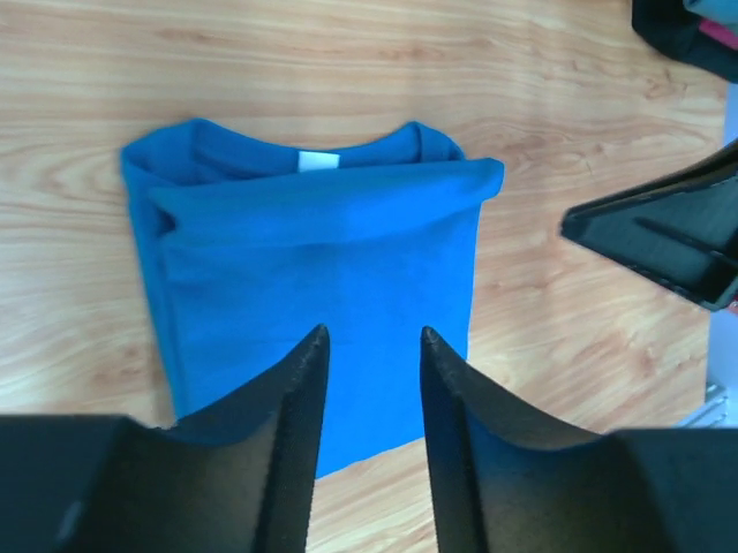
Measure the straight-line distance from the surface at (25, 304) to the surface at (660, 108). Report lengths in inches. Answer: 22.8 inches
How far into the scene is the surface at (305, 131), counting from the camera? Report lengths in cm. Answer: 27.7 centimetres
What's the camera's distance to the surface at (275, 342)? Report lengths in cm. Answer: 25.6 centimetres
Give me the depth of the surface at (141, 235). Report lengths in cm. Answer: 22.8 centimetres
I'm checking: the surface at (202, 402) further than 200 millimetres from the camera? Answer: Yes
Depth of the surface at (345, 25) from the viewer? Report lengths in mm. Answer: 281 millimetres
